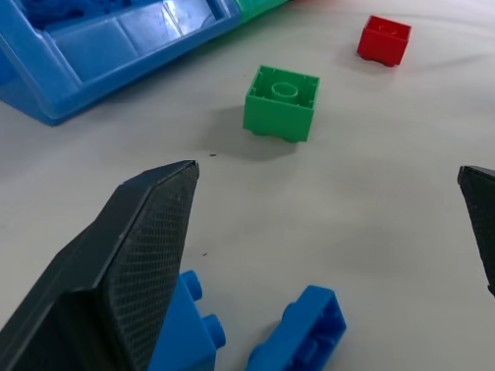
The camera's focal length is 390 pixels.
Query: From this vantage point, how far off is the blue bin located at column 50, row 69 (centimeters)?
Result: 14.9 centimeters
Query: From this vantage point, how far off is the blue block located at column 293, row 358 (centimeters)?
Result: 10.7 centimeters
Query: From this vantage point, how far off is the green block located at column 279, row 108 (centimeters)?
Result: 18.5 centimeters
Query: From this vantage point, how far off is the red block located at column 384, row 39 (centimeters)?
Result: 27.3 centimeters
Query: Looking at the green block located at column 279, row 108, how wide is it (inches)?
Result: 1.3 inches
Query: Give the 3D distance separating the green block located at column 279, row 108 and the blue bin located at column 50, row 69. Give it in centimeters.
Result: 9.5 centimeters
